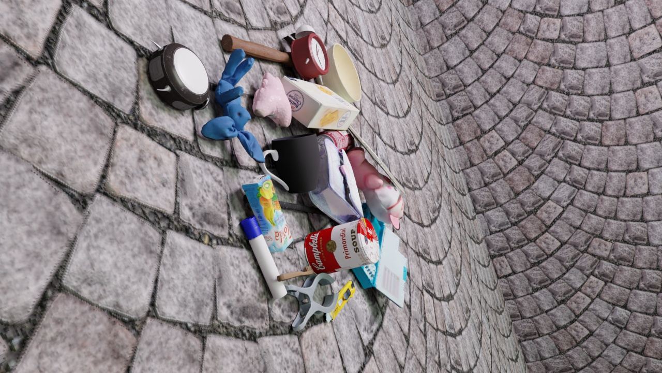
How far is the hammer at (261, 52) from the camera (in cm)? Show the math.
Edges: (220, 41), (292, 59)
Physical size across the view: about 15.0 cm
Apparent size = sqrt((292 - 220)^2 + (59 - 41)^2) = 74 px
Focal length: about 470 px
Depth = focal length * physical size / apparent size = 470 * 15.0 / 74 = 95.3 cm
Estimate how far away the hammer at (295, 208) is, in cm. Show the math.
Edges: (244, 206), (337, 223)
Physical size across the view: about 17.9 cm
Apparent size = sqrt((337 - 244)^2 + (223 - 206)^2) = 95 px
Depth = focal length * physical size / apparent size = 470 * 17.9 / 95 = 88.6 cm
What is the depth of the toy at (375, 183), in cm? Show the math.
Edges: (347, 152), (402, 217)
Physical size across the view: about 20.3 cm
Apparent size = sqrt((402 - 347)^2 + (217 - 152)^2) = 85 px
Depth = focal length * physical size / apparent size = 470 * 20.3 / 85 = 112.2 cm
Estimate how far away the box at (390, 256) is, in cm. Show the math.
Edges: (363, 204), (402, 307)
Physical size across the view: about 26.7 cm
Apparent size = sqrt((402 - 363)^2 + (307 - 204)^2) = 110 px
Depth = focal length * physical size / apparent size = 470 * 26.7 / 110 = 114.1 cm
